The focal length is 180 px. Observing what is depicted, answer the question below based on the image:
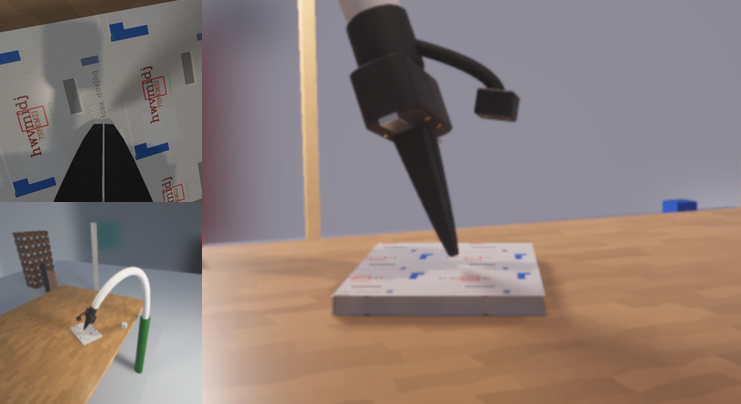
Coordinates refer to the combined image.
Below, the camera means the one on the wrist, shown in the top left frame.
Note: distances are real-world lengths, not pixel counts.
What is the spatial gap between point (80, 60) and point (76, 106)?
0.103 ft

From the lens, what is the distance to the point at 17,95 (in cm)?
11.9

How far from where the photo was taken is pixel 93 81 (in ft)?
0.420

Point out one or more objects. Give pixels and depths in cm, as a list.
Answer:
- book [91,83]: 12.8 cm

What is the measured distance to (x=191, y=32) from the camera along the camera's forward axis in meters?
0.138

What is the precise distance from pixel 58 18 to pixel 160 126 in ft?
0.364

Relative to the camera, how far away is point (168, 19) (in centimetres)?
13.4

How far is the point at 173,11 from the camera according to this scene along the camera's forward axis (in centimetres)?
13.4

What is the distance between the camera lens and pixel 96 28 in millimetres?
124

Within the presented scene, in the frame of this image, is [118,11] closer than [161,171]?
Yes

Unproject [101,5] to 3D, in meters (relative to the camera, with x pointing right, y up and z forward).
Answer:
(0.000, 0.072, 0.138)

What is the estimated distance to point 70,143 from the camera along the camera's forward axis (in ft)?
0.425

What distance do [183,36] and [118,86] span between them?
62mm

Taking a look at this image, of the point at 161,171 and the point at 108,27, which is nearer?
the point at 108,27

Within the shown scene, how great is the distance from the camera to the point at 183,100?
14.3 centimetres

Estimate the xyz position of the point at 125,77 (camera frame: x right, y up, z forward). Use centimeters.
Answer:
(1.8, 1.7, 13.2)

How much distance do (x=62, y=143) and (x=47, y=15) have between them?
92mm
